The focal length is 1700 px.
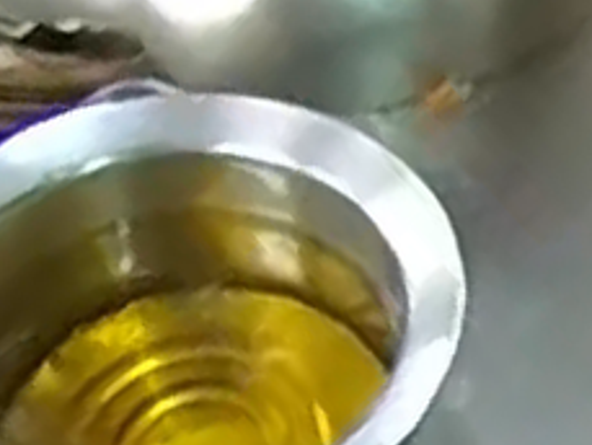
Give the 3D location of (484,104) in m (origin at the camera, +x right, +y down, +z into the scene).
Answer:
(0.122, -0.076, 1.104)

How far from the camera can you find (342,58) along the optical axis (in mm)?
1067

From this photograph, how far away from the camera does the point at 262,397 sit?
2.773 ft

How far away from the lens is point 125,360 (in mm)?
877

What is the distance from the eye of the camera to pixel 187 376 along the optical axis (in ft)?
2.832

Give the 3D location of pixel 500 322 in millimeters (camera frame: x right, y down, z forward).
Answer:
(111, 54, 919)

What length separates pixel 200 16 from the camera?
3.615ft

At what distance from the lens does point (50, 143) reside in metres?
0.847

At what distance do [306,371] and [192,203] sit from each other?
103 mm

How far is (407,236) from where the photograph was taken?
29.20 inches

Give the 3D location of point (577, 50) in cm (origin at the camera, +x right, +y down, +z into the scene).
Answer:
(18.5, -11.3, 111.8)

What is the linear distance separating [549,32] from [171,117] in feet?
1.168

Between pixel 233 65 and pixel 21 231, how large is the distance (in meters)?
0.302

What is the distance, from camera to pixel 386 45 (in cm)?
106.2

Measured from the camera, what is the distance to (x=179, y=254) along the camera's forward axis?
2.876 ft

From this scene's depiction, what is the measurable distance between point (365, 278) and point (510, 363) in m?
0.111

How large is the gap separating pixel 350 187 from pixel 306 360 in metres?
0.117
